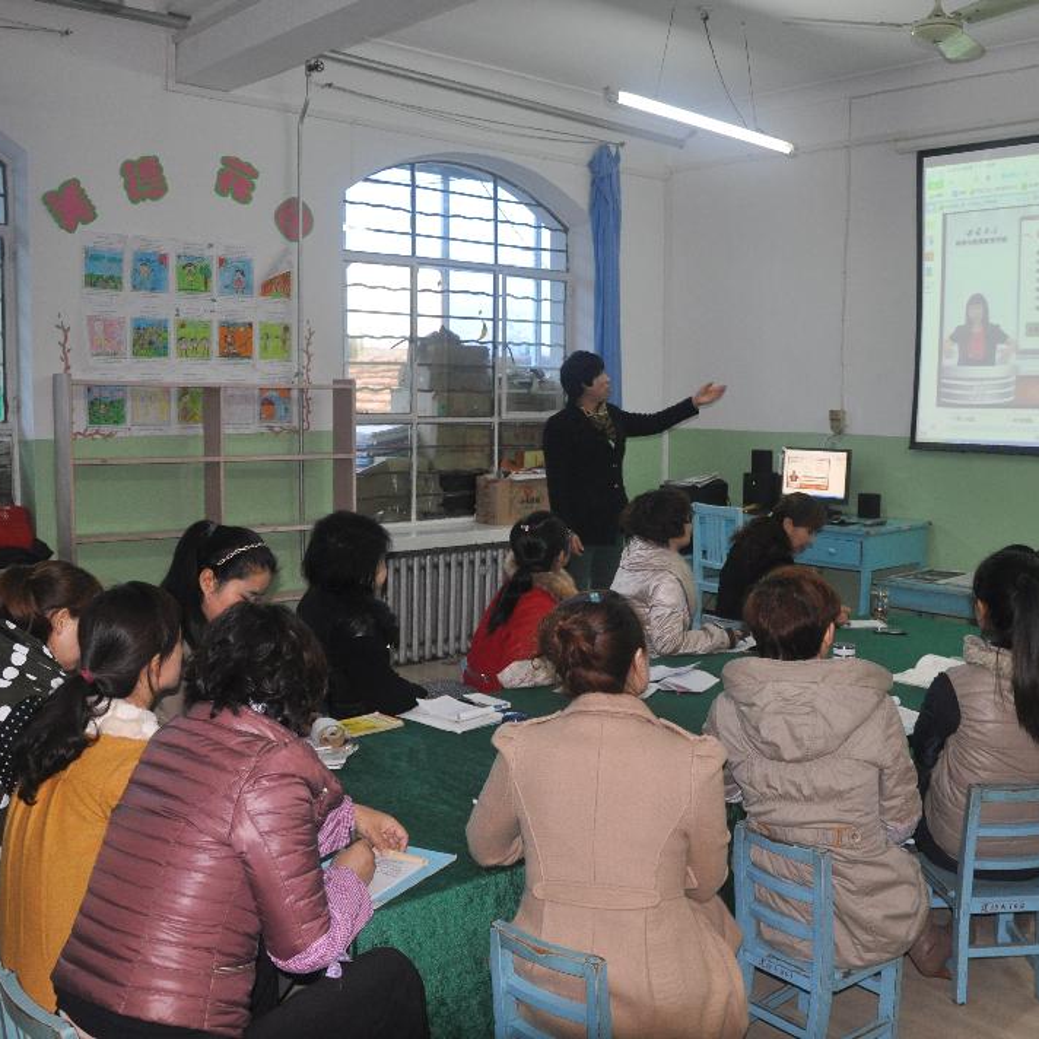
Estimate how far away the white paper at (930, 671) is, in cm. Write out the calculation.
Endpoints: (893, 680), (962, 663)
Physical span ≈ 22.7 cm
Apparent span = sqrt((962 - 893)^2 + (680 - 663)^2) = 71 px
Focal length ≈ 1170 px
Distance = focal length * physical span / apparent span = 1170 * 22.7 / 71 = 374.1 cm
